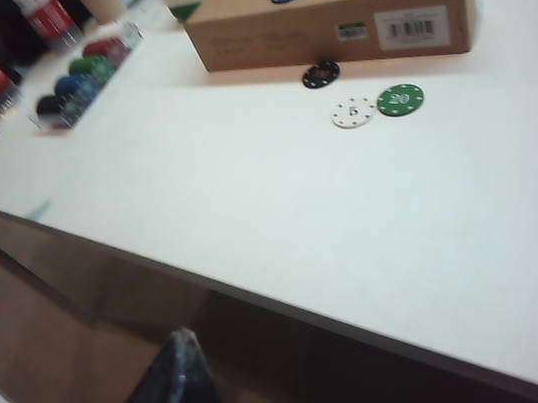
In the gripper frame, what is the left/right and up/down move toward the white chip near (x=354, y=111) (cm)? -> 12.0 cm to the right, then 9.3 cm down
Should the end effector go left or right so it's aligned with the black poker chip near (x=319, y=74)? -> right
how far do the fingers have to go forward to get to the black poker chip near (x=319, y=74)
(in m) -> 0.385 m
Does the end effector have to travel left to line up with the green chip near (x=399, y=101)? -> nope
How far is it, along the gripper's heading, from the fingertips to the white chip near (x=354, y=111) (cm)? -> 31.4 cm
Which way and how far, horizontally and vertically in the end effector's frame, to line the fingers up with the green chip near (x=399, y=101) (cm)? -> 15.4 cm to the right, then 7.9 cm down
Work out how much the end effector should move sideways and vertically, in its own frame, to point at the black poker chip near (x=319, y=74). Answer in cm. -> 9.9 cm to the right, then 8.5 cm down
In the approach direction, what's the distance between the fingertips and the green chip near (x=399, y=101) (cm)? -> 30.4 cm
